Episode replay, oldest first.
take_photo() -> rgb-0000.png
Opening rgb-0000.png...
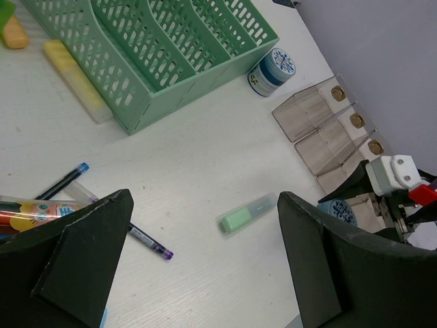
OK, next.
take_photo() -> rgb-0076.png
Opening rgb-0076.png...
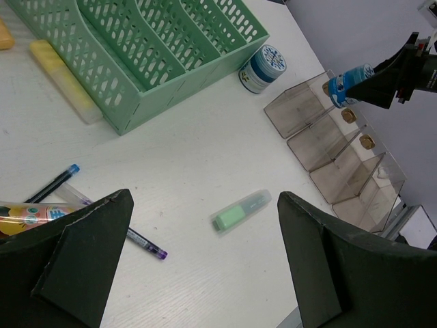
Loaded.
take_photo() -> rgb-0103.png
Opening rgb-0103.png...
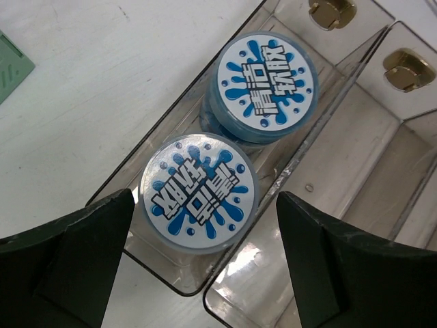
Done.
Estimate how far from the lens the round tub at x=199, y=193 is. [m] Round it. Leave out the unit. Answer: 0.14
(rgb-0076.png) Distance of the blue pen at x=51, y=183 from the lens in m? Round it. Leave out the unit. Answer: 0.28
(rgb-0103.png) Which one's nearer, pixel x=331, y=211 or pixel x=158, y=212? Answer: pixel x=158, y=212
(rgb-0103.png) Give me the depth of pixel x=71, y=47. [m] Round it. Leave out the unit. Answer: 0.21
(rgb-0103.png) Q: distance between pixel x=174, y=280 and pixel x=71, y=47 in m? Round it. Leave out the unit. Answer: 0.20
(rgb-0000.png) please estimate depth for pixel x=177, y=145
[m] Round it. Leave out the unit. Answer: 0.39
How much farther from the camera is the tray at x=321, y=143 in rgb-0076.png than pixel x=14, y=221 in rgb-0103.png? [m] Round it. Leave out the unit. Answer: 0.42
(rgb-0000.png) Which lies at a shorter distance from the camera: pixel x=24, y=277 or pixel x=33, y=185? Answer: pixel x=24, y=277
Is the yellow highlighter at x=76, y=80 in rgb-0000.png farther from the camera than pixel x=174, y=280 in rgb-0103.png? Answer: Yes
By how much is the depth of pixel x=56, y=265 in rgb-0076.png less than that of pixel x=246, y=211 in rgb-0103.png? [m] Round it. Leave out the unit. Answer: 0.06
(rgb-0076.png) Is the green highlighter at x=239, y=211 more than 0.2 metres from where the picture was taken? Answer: Yes
